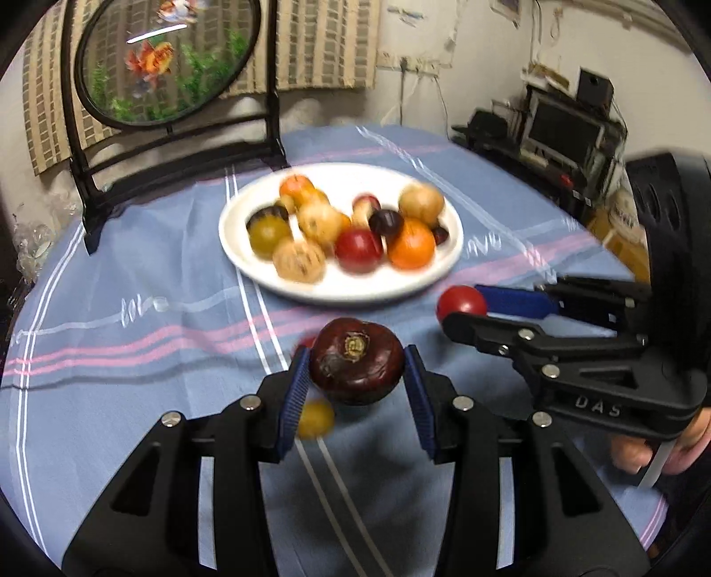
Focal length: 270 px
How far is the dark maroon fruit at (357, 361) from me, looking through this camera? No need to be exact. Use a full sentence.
The scene depth at the dark maroon fruit at (357, 361) is 11 cm.
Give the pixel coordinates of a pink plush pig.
I can't answer that: there isn't a pink plush pig in the photo.
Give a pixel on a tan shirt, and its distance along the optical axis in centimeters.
I don't see a tan shirt.
